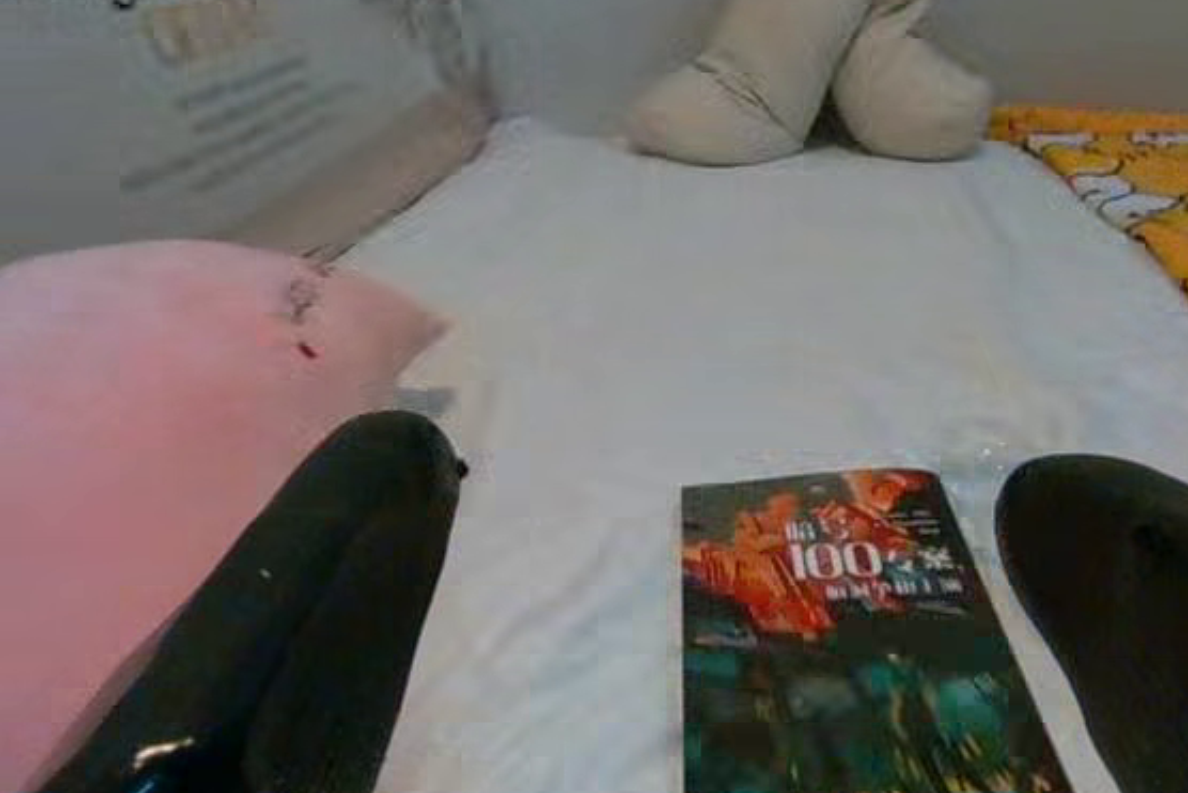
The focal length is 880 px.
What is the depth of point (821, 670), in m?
0.385
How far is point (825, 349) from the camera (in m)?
0.684
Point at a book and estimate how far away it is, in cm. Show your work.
Pixel: (855, 642)
Edges: (683, 649), (1010, 647)
Size in pixels = √((1010 - 683)² + (649 - 647)²) = 327 px
Physical size ≈ 14.6 cm
Depth = focal length · physical size / size in pixels = 880 · 14.6 / 327 = 39.3 cm
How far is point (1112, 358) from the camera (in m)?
0.655
